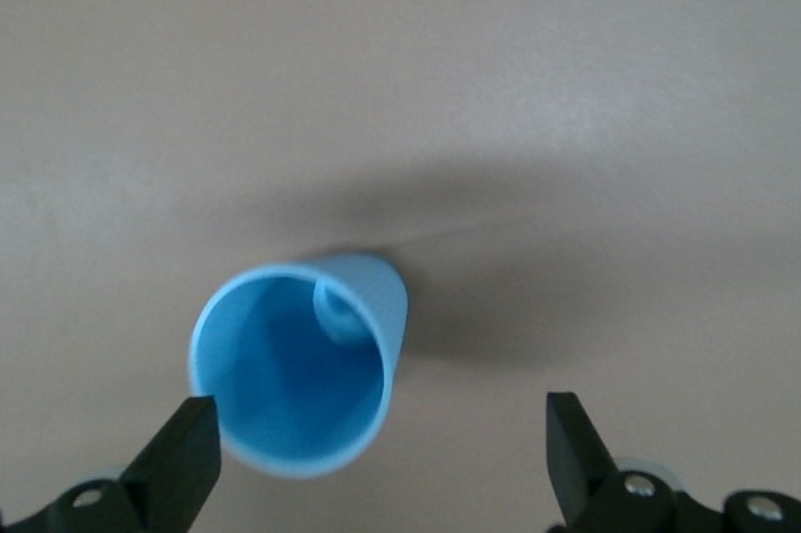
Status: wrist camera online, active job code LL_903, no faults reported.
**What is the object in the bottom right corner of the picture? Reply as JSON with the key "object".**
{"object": "gripper finger"}

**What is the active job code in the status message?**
LL_903

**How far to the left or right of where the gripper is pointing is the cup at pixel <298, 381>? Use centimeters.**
left: 5 cm

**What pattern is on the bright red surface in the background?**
The surface is a plain greyish beige, not bright red, and has no clear pattern.

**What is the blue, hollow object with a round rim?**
A cup

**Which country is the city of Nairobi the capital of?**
Nairobi is the capital of Kenya.

